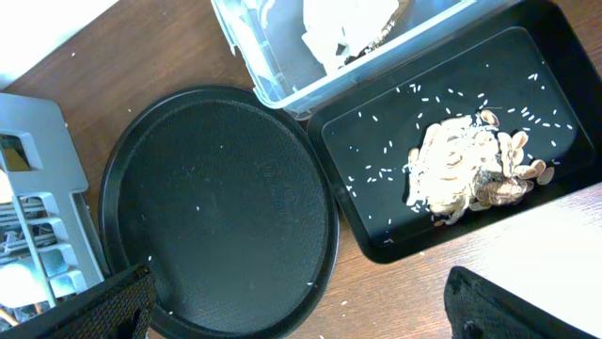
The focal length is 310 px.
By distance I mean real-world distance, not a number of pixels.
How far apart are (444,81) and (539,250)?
213 millimetres

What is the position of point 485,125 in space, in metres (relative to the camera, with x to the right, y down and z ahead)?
(0.210, -0.048, 0.340)

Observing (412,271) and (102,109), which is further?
(102,109)

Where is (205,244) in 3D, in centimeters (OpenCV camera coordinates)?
(-13.2, 10.8, 43.4)

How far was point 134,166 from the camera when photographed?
0.47 m

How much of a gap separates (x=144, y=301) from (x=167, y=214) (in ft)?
1.29

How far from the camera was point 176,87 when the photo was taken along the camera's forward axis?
45.3 cm

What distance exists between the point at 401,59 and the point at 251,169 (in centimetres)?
23.0

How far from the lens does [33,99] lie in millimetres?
484

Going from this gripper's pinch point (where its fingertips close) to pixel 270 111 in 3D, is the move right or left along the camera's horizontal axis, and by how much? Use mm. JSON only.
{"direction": "left", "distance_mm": 37}

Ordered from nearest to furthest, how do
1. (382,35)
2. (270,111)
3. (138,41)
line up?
(382,35), (270,111), (138,41)

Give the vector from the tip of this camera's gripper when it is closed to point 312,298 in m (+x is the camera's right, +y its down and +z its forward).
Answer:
(0.018, 0.128, 0.288)

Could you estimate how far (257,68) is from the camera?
329 mm

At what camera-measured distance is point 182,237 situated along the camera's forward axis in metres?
0.44

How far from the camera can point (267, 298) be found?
40.9 centimetres

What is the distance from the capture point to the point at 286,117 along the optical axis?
391mm

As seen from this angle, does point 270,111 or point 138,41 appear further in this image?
point 138,41

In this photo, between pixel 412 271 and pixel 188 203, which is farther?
pixel 188 203

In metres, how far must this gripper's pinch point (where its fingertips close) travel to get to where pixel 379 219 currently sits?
0.30

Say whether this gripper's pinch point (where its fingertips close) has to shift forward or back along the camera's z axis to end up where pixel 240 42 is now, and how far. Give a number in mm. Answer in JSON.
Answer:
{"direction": "forward", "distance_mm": 218}

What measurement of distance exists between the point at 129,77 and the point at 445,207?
490 mm

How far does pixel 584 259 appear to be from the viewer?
0.32 meters

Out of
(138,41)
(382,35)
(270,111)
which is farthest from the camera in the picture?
(138,41)

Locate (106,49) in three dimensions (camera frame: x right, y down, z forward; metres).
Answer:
(-0.310, -0.193, 0.489)

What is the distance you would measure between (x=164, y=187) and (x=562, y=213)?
1.639ft

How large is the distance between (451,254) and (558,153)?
155 millimetres

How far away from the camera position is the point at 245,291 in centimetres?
41.7
